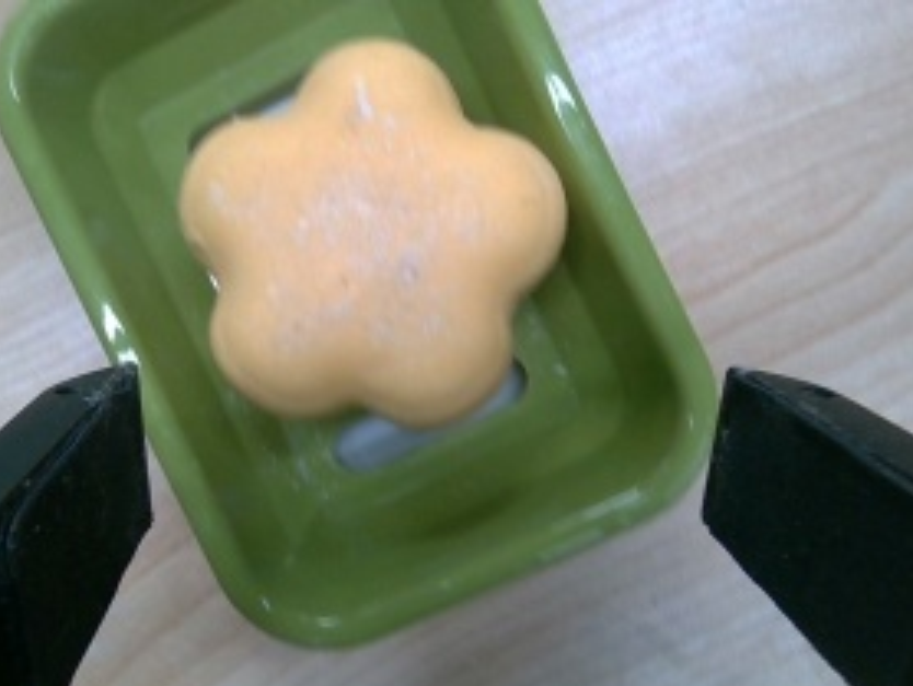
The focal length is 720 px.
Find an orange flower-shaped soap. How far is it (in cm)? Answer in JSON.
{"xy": [372, 231], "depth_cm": 11.4}
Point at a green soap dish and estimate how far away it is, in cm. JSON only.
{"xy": [619, 444], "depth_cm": 13.6}
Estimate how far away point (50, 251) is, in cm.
16.2
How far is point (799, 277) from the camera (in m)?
0.147
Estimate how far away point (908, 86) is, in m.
0.143
